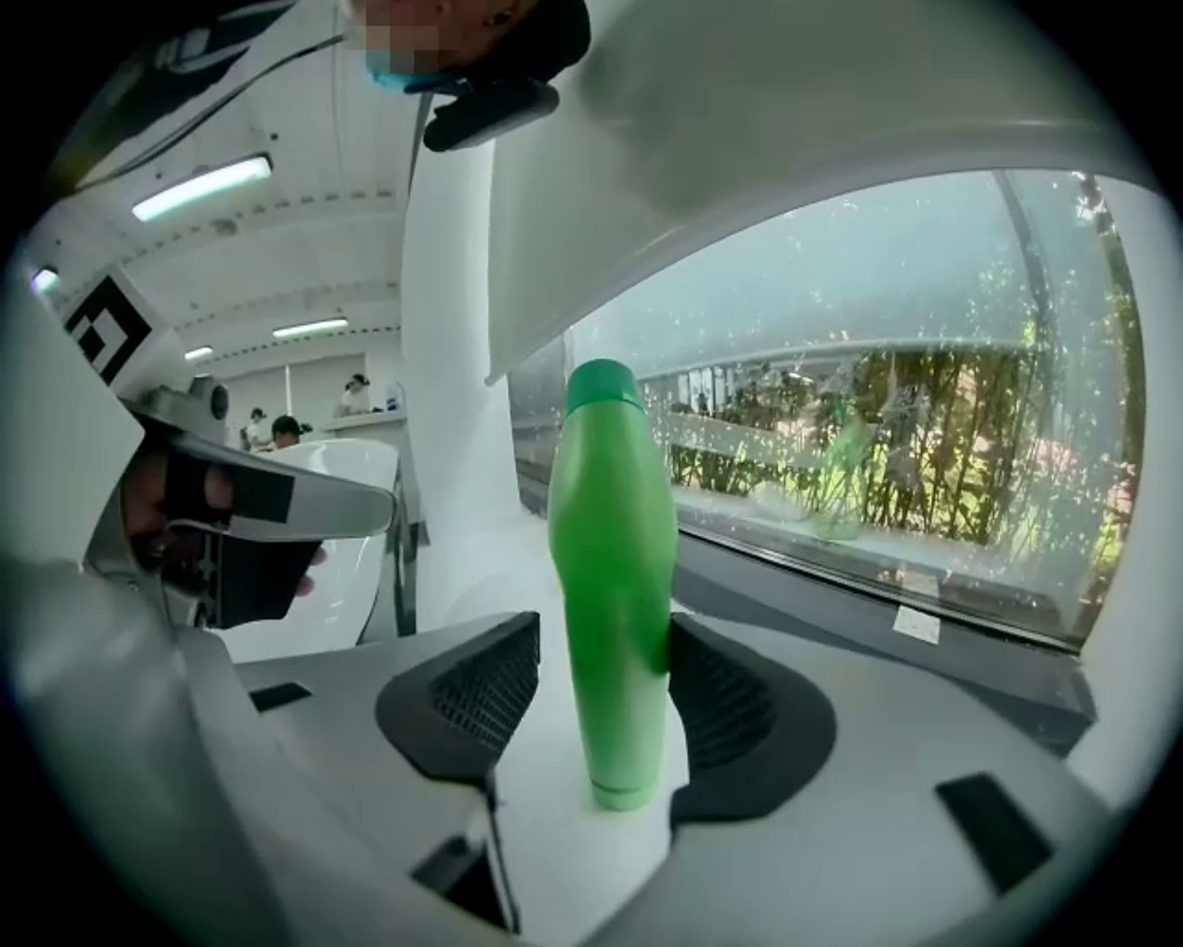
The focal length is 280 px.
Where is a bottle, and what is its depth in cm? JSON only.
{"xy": [610, 507], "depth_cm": 9.0}
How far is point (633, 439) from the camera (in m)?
0.096
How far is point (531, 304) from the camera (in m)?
0.348
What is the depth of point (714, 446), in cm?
58.1
